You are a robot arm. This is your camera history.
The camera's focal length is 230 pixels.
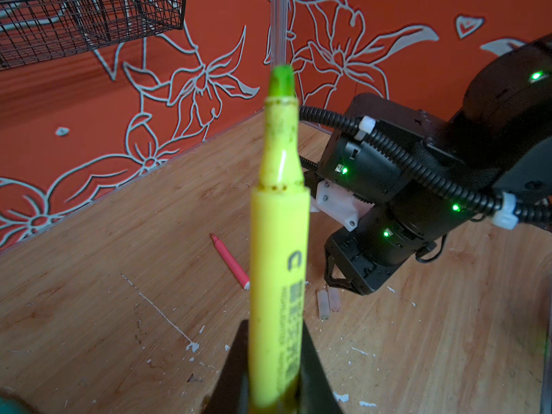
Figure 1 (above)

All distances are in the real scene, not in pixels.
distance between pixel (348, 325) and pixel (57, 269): 47.2 cm
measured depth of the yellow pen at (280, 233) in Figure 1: 5.4 cm
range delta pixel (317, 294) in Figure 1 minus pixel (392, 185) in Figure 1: 18.0 cm
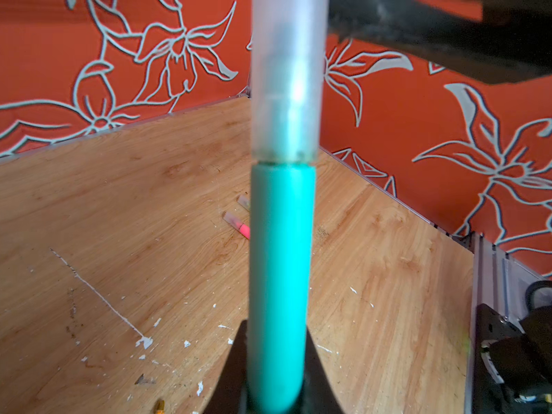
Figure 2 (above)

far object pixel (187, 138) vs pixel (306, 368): Pixel (187, 138)
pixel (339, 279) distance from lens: 39.0 cm
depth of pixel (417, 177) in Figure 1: 15.5 cm
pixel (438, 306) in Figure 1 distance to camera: 35.6 cm
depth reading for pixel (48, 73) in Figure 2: 35.6 cm
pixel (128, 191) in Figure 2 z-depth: 38.0 cm
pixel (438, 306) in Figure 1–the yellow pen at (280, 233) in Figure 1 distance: 40.6 cm
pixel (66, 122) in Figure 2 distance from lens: 41.6 cm
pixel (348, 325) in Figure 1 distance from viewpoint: 33.7 cm
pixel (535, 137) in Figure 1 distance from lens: 12.3 cm
